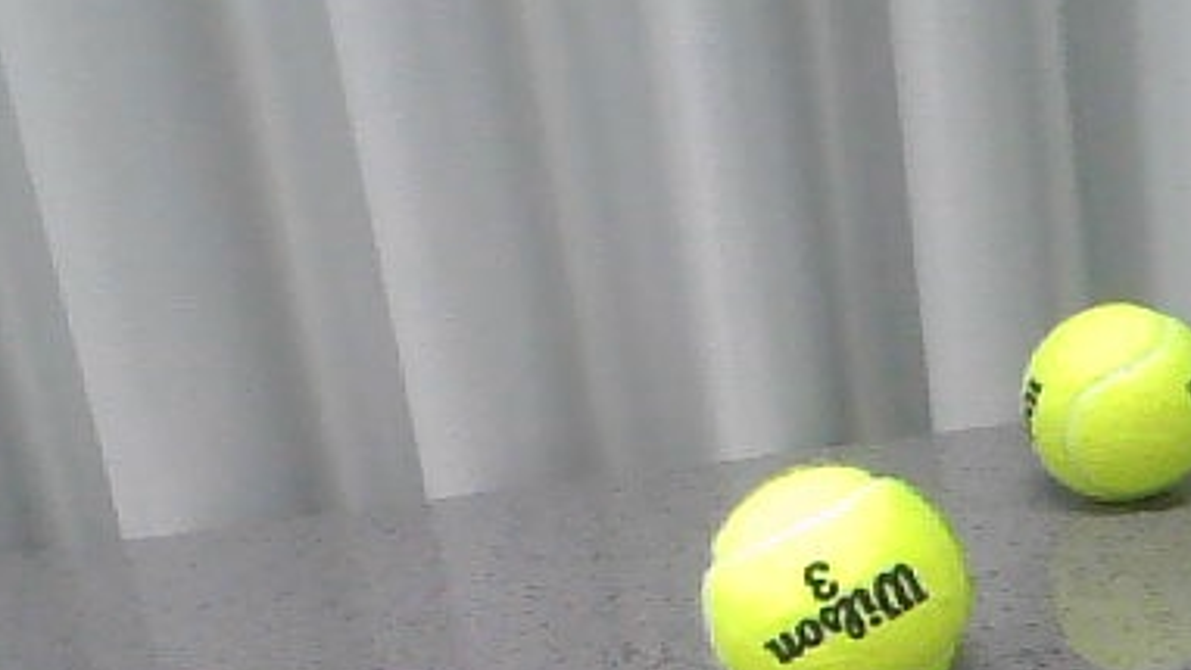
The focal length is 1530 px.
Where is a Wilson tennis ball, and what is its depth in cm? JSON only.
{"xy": [834, 596], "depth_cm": 36.4}
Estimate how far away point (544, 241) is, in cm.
67.1
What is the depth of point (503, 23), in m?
0.646
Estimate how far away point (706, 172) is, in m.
0.635
